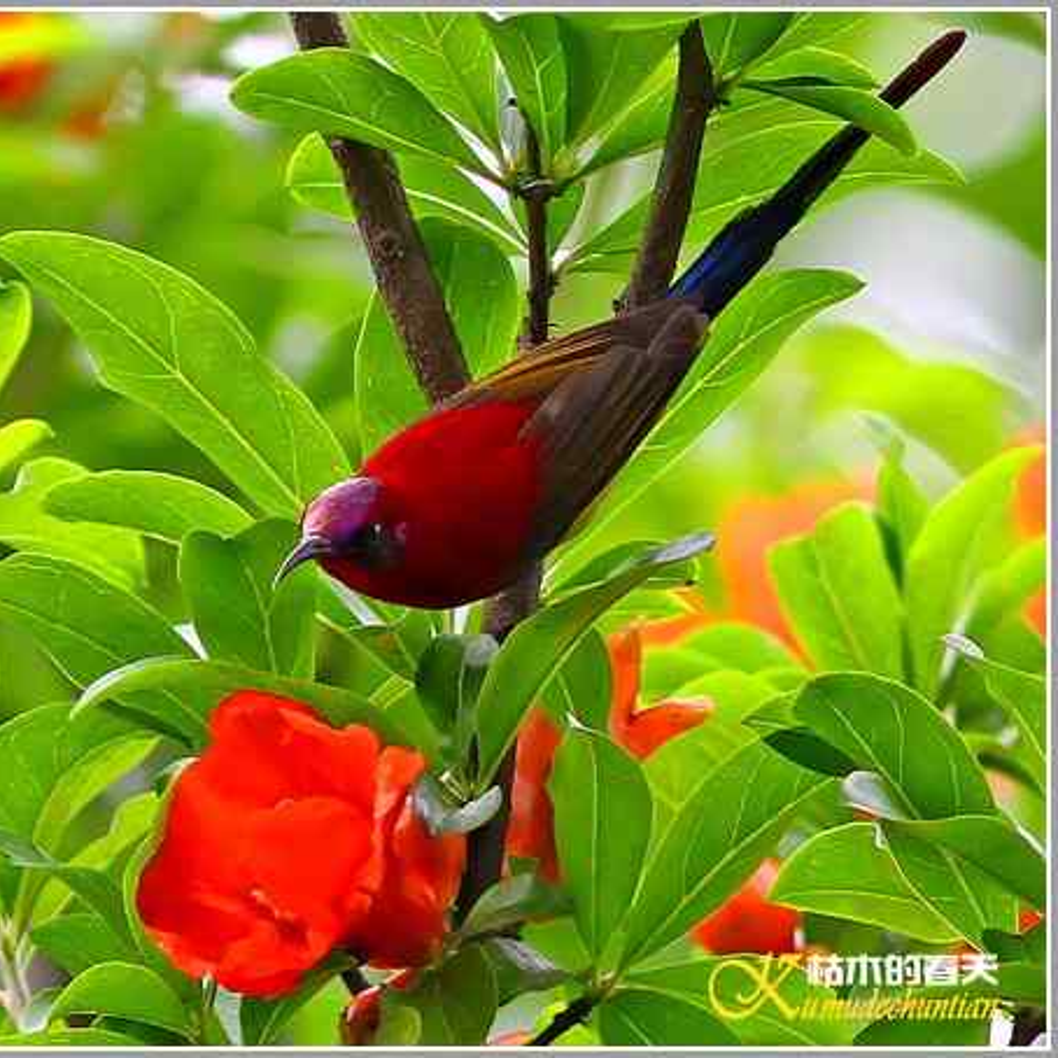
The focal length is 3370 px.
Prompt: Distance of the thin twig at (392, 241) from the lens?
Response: 52.7 cm, roughly.

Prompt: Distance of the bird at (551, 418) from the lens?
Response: 52.5 cm, roughly.

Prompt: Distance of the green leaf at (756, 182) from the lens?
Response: 55.3 cm, roughly.

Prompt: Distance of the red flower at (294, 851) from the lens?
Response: 50.5 cm, roughly.

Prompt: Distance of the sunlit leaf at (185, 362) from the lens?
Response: 55.1 cm, roughly.

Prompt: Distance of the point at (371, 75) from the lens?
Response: 52.4 cm, roughly.

